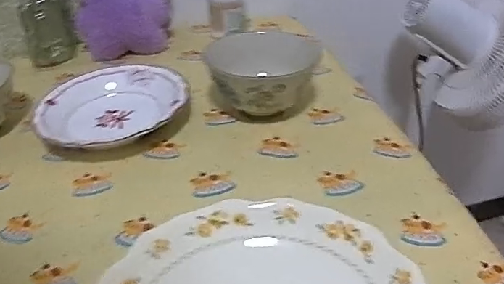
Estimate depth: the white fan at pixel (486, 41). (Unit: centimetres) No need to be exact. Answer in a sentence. Measured from the camera, the white fan at pixel (486, 41) is 64 cm away.
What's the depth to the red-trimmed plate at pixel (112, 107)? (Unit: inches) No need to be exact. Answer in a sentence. The depth of the red-trimmed plate at pixel (112, 107) is 20 in.
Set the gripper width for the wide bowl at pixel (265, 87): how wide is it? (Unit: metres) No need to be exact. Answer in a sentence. The real width of the wide bowl at pixel (265, 87) is roughly 0.10 m.
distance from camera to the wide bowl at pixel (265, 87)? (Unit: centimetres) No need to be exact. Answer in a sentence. The distance from the camera to the wide bowl at pixel (265, 87) is 43 cm.
